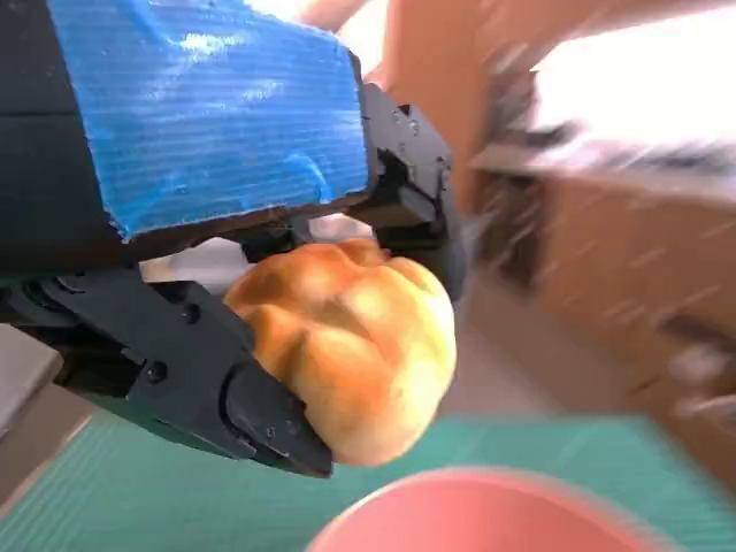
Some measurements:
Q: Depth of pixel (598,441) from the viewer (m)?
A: Pixel (598,441) sits about 0.474 metres away.
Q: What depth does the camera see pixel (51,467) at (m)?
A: 0.391 metres from the camera.
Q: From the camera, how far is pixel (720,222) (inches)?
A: Close to 61.4 inches.
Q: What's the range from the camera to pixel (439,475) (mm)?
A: It's about 272 millimetres away.
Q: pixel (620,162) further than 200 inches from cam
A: No.
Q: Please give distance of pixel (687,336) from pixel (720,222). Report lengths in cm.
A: Roughly 42.4 centimetres.
